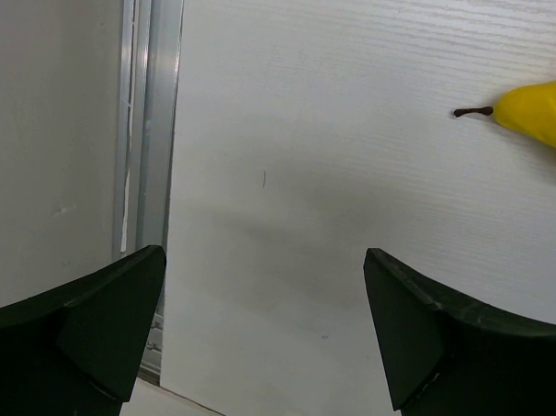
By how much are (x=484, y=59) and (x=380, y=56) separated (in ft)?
0.20

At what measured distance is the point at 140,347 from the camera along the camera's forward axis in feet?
0.41

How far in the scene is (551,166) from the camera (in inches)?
8.69

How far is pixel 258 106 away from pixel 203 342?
8.98 inches

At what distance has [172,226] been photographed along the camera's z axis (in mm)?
320

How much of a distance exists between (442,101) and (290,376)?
0.26m

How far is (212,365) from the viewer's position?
351 millimetres

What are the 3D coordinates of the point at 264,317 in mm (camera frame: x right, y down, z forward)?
(-12, 97, 317)

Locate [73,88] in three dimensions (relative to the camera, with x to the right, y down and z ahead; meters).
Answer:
(-0.167, -0.098, 0.293)

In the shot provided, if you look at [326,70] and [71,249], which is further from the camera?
[71,249]

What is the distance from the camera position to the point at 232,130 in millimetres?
277

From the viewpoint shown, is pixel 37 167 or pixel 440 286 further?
pixel 37 167

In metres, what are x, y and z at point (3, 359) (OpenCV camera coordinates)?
(-0.049, 0.027, 0.063)

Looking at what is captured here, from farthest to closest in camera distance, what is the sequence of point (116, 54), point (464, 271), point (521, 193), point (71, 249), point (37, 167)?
1. point (71, 249)
2. point (116, 54)
3. point (37, 167)
4. point (464, 271)
5. point (521, 193)

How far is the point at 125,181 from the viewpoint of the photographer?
0.35 metres

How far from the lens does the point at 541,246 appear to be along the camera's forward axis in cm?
23.5

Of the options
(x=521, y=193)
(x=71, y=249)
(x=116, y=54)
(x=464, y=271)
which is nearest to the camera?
(x=521, y=193)

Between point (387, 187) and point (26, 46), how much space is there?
0.887ft

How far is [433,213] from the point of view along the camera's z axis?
249 millimetres

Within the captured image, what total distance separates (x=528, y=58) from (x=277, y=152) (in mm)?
165

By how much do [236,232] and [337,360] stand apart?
0.14 metres

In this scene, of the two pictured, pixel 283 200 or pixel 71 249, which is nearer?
pixel 283 200

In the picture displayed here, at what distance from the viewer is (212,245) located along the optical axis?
312 mm
